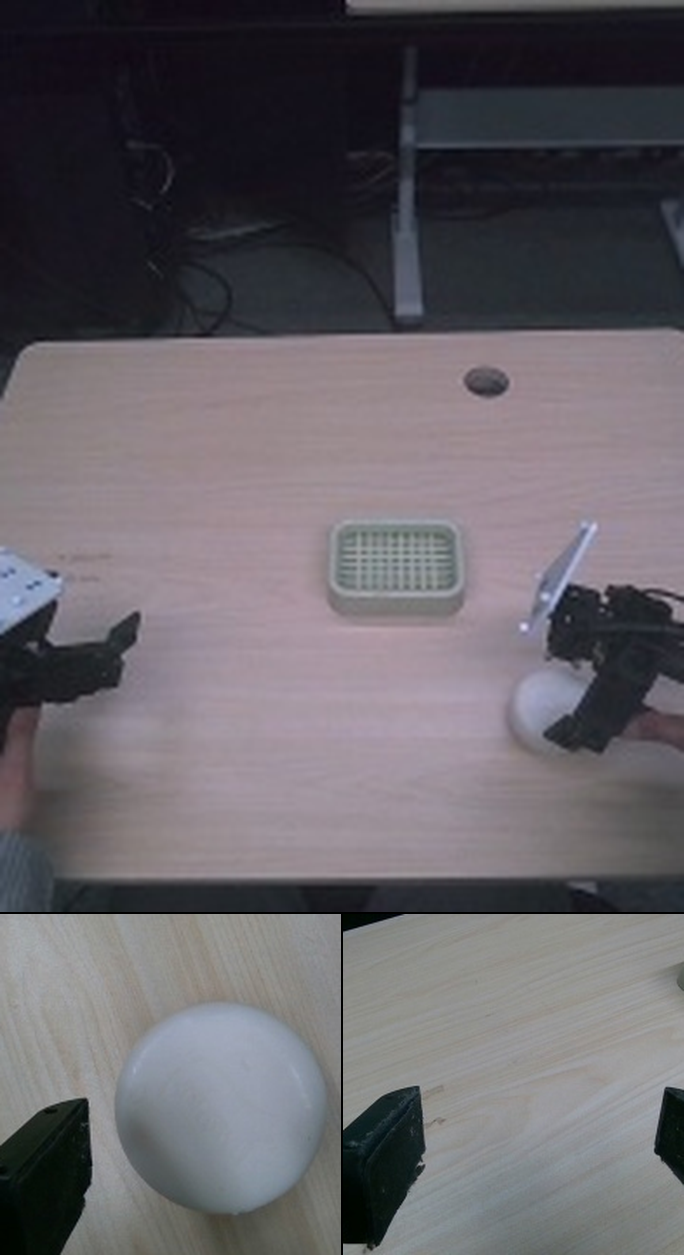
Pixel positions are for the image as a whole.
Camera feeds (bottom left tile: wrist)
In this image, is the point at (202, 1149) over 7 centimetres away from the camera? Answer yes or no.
yes
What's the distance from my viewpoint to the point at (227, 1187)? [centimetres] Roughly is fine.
11
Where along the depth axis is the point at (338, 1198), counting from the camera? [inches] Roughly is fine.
6
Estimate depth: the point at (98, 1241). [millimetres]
153
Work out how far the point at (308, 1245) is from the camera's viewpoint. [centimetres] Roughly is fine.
14
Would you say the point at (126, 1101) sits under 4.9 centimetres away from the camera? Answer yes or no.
no
